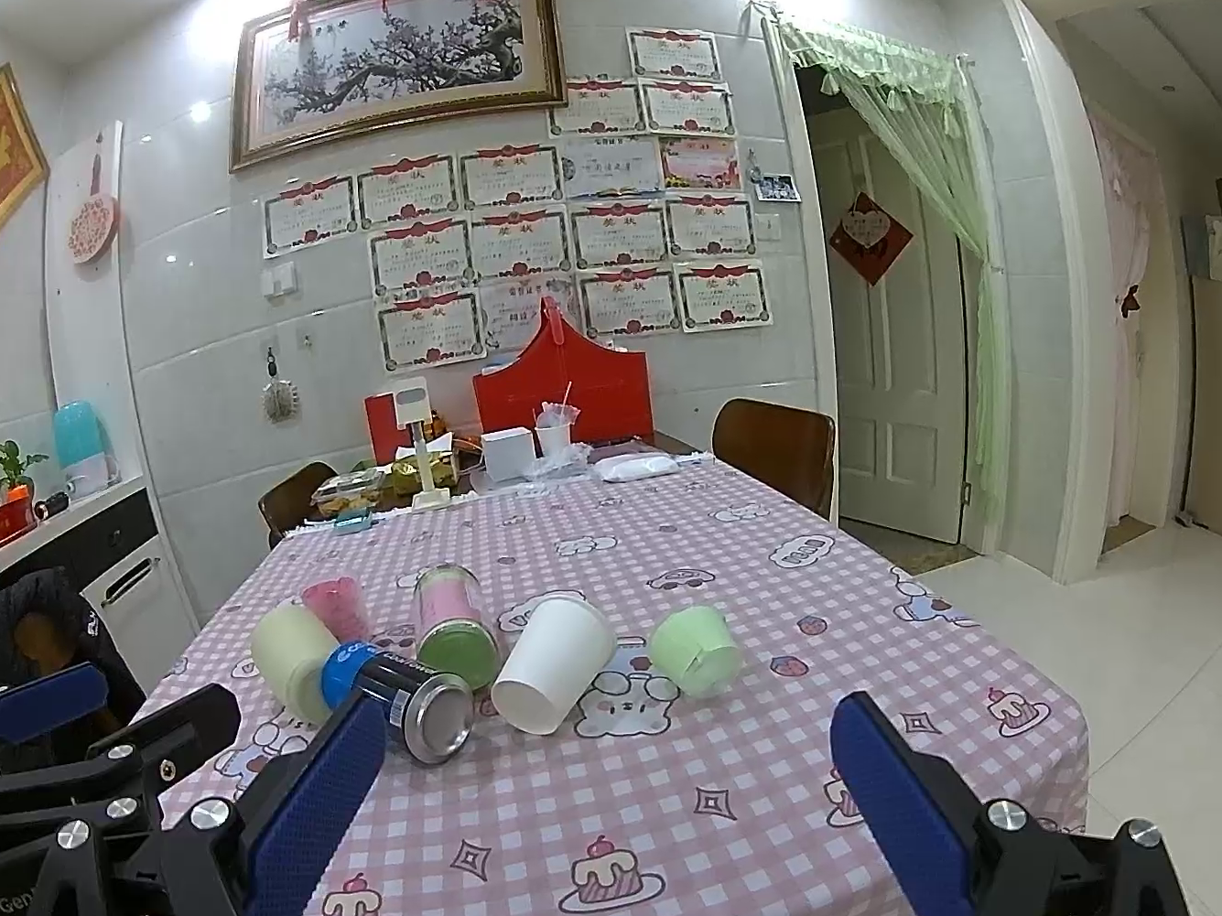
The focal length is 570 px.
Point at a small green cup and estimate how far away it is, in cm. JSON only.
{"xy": [697, 651], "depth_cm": 37.8}
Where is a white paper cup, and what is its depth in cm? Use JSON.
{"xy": [565, 643], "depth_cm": 39.6}
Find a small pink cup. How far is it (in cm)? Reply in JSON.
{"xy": [336, 601], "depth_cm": 50.0}
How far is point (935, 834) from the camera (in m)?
0.068
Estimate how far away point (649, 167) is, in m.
1.349
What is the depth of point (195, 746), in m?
0.108
